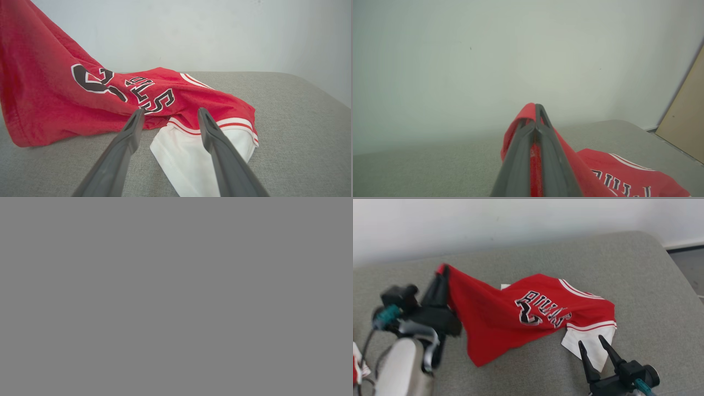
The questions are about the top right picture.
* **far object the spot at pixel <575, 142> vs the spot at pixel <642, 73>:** The spot at pixel <642, 73>
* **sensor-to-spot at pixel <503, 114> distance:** 22 inches
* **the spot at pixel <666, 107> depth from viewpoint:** 40 inches
